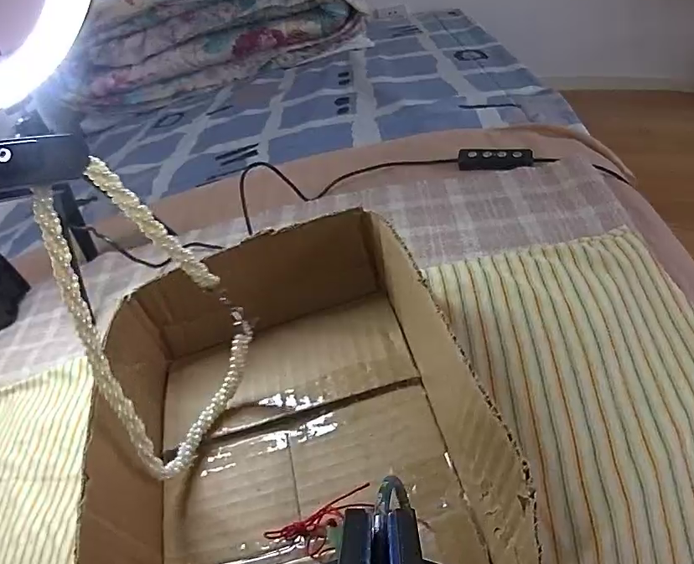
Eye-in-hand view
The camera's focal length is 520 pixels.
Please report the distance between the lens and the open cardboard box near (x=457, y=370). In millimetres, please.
209
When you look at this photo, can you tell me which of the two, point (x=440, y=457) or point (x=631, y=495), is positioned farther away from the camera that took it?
point (x=440, y=457)
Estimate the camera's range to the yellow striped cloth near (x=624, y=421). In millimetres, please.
222
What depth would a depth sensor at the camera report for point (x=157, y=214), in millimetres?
552
